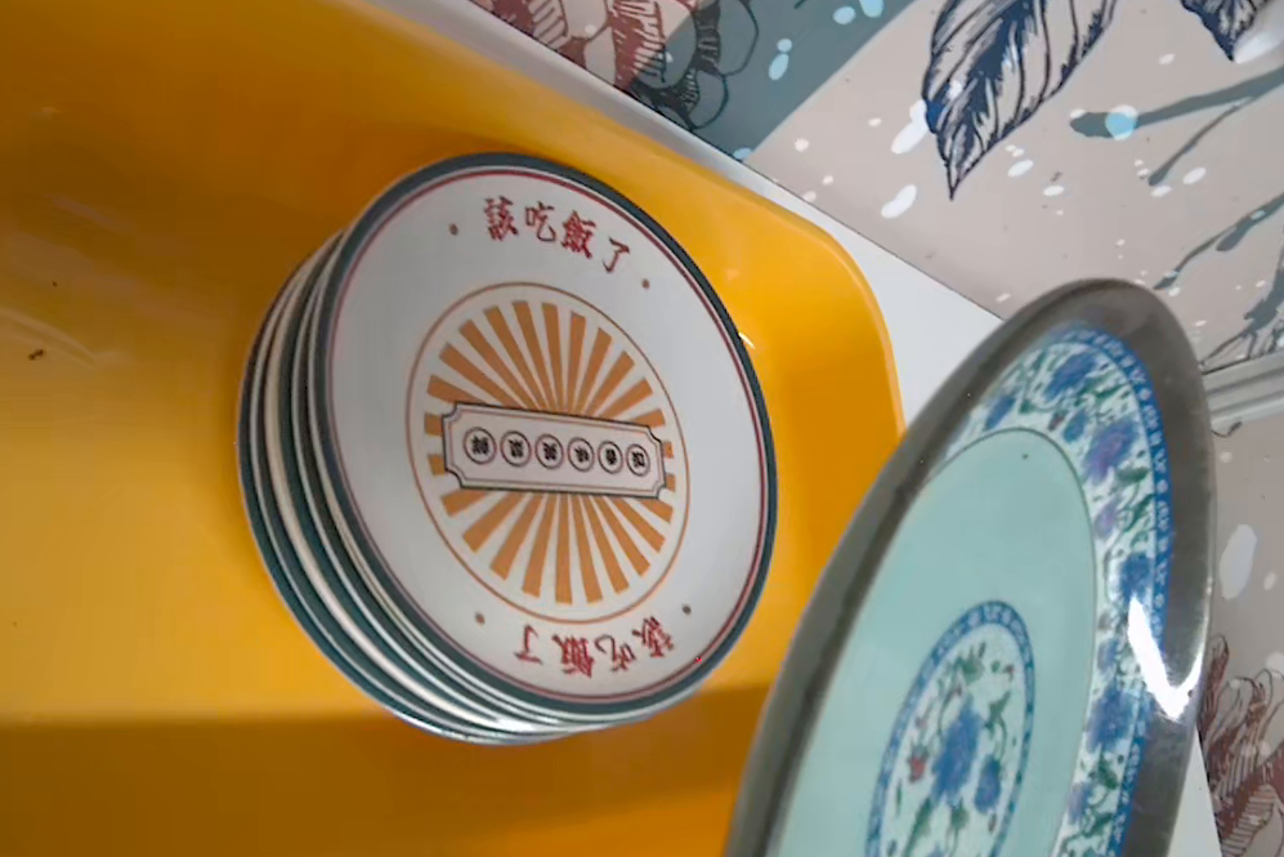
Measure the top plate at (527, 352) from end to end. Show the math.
Real size ≈ 17.6 cm
Edges: (408, 179), (681, 694)
Size in the image = √((681 - 408)² + (694 - 179)²) = 583 px
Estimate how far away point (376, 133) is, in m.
0.286
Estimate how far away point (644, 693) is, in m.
0.280
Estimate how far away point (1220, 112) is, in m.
0.510
